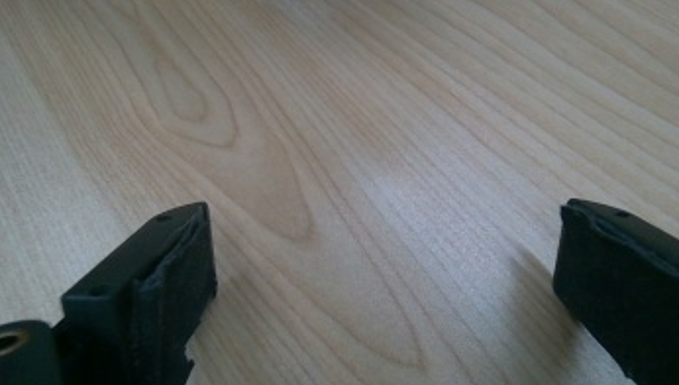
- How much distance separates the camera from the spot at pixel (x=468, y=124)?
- approximately 12.3 cm
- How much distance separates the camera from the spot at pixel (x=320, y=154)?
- approximately 11.9 cm
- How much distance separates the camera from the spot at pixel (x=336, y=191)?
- approximately 11.3 cm
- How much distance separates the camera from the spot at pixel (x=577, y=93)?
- approximately 12.9 cm
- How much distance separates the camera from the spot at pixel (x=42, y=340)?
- approximately 5.4 cm
